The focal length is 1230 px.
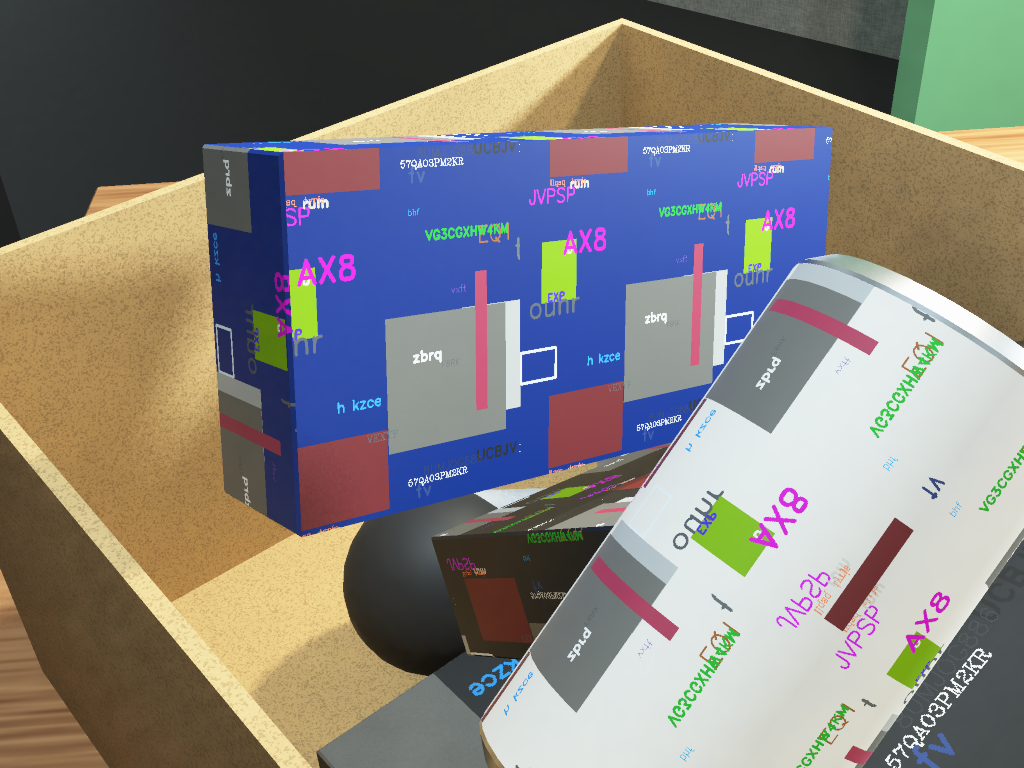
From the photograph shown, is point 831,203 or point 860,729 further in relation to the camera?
point 831,203

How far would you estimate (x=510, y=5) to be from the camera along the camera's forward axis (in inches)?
133.70

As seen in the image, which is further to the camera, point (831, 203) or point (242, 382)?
point (831, 203)

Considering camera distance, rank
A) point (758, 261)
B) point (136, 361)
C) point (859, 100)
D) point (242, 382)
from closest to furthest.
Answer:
point (242, 382) → point (758, 261) → point (136, 361) → point (859, 100)

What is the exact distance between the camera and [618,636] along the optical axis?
226 mm

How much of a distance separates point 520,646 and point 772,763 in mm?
126

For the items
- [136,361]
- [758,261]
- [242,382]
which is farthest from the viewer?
[136,361]

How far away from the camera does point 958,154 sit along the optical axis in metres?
0.406

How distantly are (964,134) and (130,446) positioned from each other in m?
0.578

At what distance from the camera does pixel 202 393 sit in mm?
448

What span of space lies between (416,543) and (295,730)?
0.085m

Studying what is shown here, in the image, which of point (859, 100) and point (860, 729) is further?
point (859, 100)

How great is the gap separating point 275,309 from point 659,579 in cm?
10.3

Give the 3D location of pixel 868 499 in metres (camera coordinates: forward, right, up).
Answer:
(0.215, 0.062, -0.020)

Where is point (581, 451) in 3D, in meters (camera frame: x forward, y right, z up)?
(0.325, 0.018, -0.018)

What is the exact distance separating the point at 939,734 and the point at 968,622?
0.093 feet

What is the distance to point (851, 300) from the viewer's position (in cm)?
22.5

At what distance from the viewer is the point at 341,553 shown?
502mm

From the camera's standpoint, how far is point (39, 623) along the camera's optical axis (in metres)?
0.409

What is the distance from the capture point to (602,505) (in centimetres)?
32.3

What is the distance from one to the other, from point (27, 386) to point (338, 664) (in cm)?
15.0

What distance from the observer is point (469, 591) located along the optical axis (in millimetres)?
348

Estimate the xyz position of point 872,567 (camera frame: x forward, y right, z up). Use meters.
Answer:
(0.215, 0.063, -0.032)
